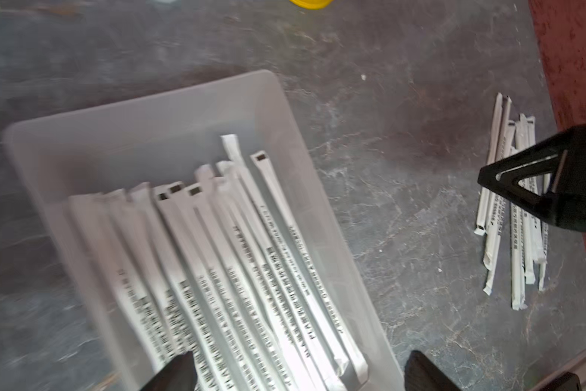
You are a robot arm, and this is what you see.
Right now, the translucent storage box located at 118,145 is 21.0 centimeters from the gripper tips.
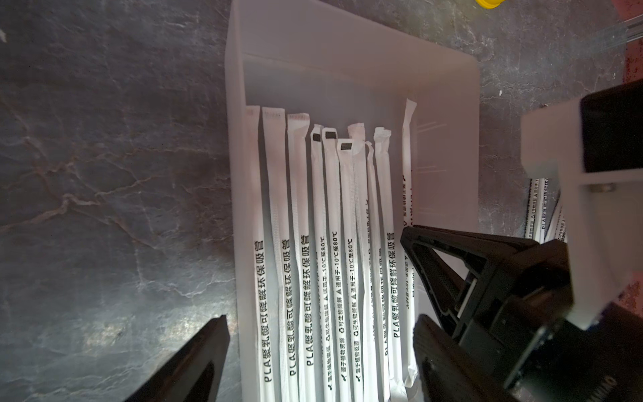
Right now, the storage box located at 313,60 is 15.8 centimeters from the gripper tips.
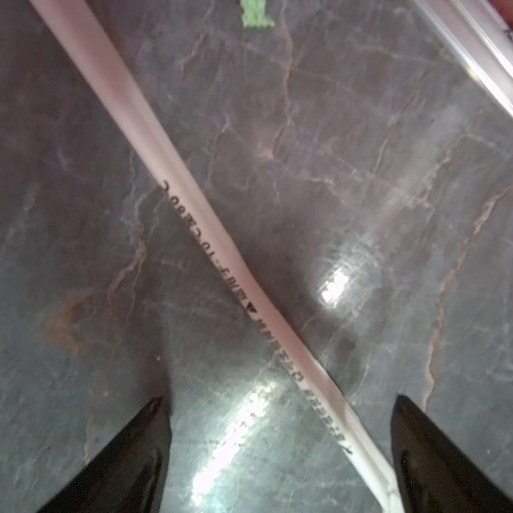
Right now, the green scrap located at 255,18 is 11.6 centimeters from the gripper tips.
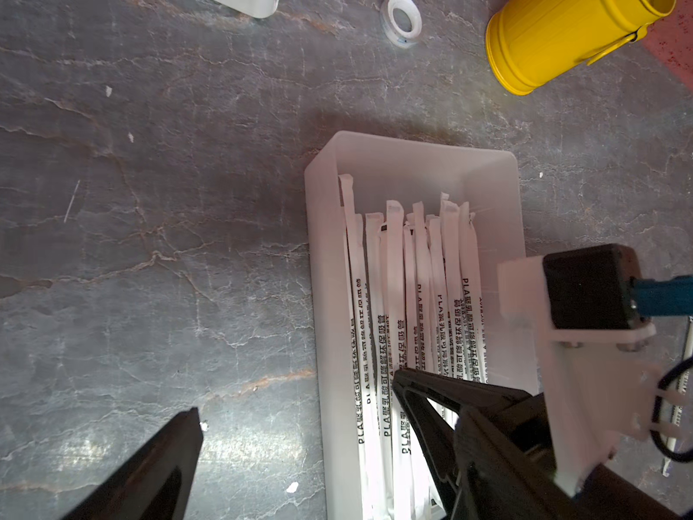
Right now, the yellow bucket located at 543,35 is 37.9 centimeters from the gripper tips.
